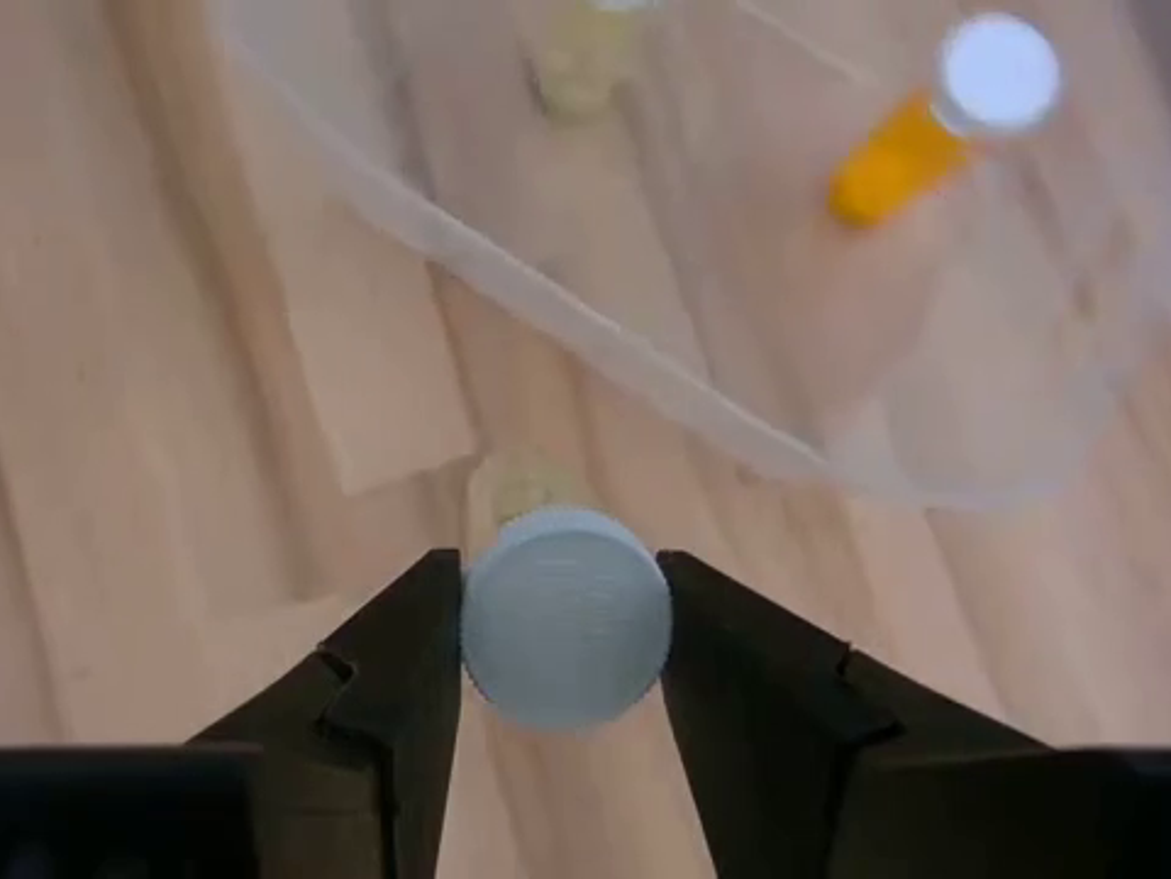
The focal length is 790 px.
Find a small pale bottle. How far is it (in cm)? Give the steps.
Position in the image: (581, 59)
Edges: (543, 39), (628, 68)
Size in pixels = sqrt((628 - 543)^2 + (68 - 39)^2) = 90 px
True size ≈ 2.8 cm
Distance from the camera = focal length * true size / size in pixels = 790 * 2.8 / 90 = 24.6 cm
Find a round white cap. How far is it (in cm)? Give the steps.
Position in the image: (564, 614)
Edges: (565, 509), (565, 726)
Size in pixels = 726 - 509 = 217 px
True size ≈ 2.6 cm
Distance from the camera = focal length * true size / size in pixels = 790 * 2.6 / 217 = 9.5 cm
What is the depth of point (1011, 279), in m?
0.236
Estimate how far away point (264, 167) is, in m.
0.240
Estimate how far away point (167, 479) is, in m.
0.230
